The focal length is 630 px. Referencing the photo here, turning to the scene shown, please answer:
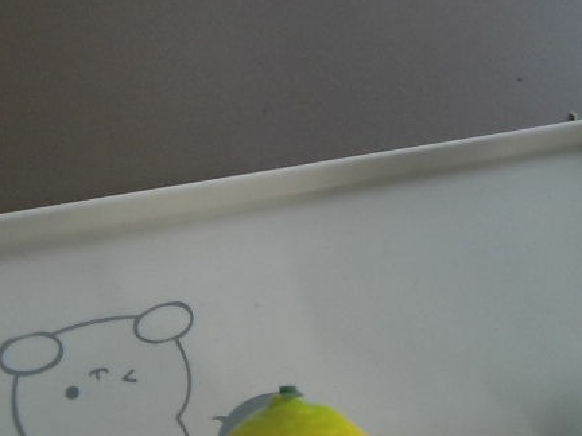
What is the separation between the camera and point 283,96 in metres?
0.243

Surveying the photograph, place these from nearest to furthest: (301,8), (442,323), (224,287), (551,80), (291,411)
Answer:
(291,411), (224,287), (442,323), (301,8), (551,80)

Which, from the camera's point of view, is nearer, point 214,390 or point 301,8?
point 214,390

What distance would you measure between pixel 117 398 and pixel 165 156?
8.3 cm

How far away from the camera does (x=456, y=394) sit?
0.229 m

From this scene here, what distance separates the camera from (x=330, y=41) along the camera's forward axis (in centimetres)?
25.6

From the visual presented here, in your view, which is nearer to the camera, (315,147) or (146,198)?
(146,198)

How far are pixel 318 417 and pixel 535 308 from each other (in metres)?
0.107

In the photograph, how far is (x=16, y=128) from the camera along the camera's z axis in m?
0.208

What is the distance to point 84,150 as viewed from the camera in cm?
21.3

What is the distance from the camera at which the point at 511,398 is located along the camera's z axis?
9.24 inches

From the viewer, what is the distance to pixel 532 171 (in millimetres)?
267

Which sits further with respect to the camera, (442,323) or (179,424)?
(442,323)

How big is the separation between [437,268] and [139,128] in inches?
4.80

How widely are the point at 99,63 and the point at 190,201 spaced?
0.205 ft

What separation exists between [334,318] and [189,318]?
51 mm

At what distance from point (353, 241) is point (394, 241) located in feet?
0.053

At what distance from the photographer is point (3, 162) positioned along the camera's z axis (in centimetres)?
20.3

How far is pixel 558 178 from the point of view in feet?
0.885

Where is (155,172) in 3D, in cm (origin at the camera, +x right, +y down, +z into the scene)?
(-4.8, -1.6, 21.8)

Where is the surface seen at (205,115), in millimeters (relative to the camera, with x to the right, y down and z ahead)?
(-32, -38, 230)

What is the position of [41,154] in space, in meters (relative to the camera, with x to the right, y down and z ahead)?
(-0.085, -0.022, 0.208)

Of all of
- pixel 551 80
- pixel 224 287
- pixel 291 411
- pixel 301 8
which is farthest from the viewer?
pixel 551 80
